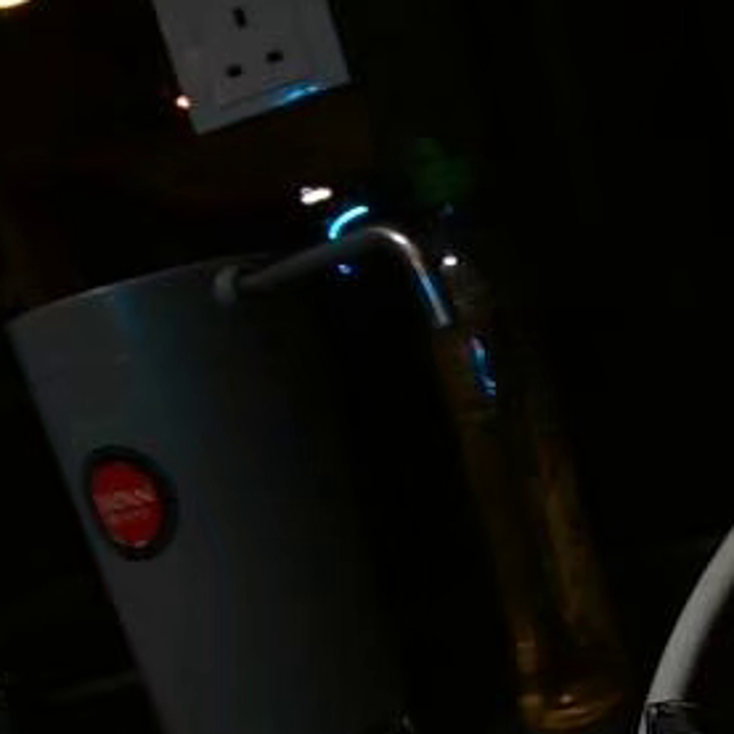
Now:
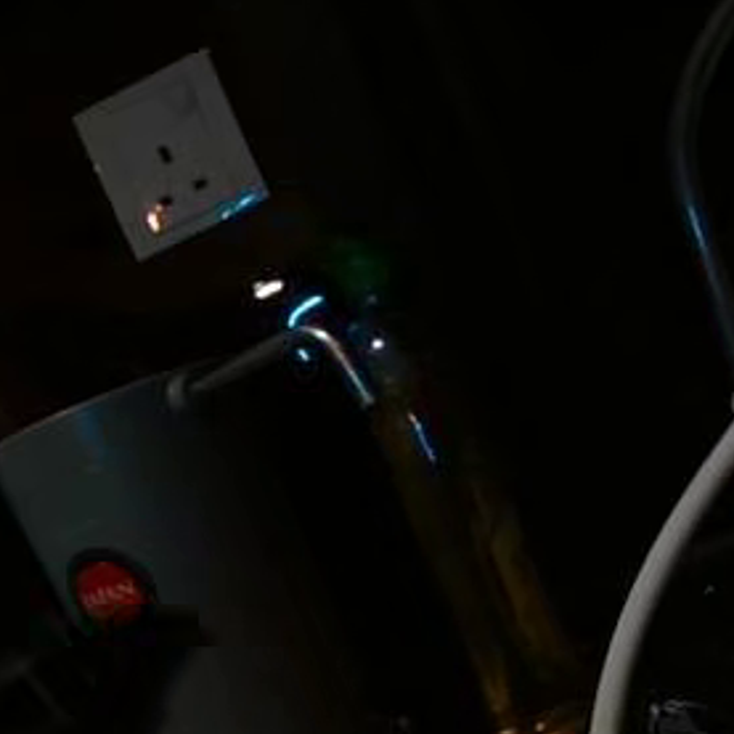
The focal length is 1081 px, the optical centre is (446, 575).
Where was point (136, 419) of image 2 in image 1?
[177, 310]
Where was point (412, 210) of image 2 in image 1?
[503, 119]
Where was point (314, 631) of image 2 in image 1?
[341, 567]
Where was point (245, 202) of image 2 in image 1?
[319, 86]
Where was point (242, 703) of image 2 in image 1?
[255, 634]
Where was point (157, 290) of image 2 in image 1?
[212, 173]
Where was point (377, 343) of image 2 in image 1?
[449, 259]
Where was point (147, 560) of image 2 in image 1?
[171, 467]
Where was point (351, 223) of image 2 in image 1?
[434, 125]
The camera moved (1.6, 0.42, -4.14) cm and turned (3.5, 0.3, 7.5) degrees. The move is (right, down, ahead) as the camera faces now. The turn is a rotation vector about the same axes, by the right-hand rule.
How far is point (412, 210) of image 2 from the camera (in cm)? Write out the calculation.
Match in image 1: (503, 119)
Lens distortion: small
Corrected for the turn = (503, 119) rotated by (-3.5, -0.3, -7.5) degrees = (442, 192)
Parallax in x = 442 − 412 = 30 px
Pixels from centre = 442 − 446 = -4 px
Depth = (focal length × move right − pixels from centre × move ahead) ÷ parallax = (1081 × 1.6 − (-4) × (-4.14)) ÷ 30 = (1729.6 − 16.56) ÷ 30 = 1713.04 ÷ 30 = 57.1 cm
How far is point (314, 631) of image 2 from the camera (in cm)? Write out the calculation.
Match in image 1: (341, 567)
Lens distortion: small
Corrected for the turn = (341, 567) rotated by (-3.5, -0.3, -7.5) degrees = (339, 647)
Parallax in x = 339 − 314 = 25 px
Pixels from centre = 339 − 446 = -107 px
Depth = (focal length × move right − pixels from centre × move ahead) ÷ parallax = (1081 × 1.6 − (-107) × (-4.14)) ÷ 25 = (1729.6 − 442.98) ÷ 25 = 1286.62 ÷ 25 = 51.5 cm
